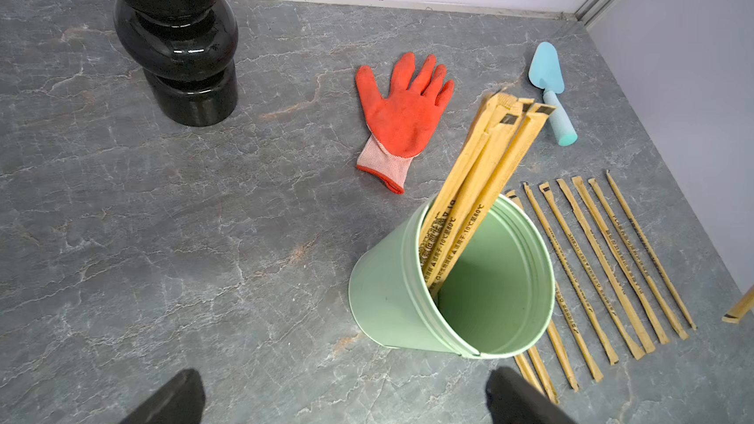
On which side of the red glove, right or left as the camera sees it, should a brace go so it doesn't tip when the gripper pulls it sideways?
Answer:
left
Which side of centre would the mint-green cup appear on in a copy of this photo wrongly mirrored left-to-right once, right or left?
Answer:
left
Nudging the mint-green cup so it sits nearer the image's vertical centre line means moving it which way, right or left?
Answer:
left
